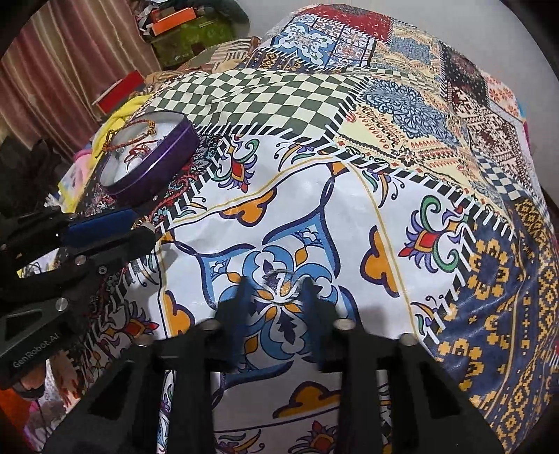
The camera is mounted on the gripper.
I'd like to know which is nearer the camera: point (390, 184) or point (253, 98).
Point (390, 184)
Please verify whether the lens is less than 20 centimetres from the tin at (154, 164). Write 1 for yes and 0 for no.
1
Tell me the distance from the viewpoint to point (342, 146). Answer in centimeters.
13.3 centimetres
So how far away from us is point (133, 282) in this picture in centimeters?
12.9 centimetres
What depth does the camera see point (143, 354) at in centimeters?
5.7 centimetres
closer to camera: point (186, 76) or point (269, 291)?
Point (269, 291)
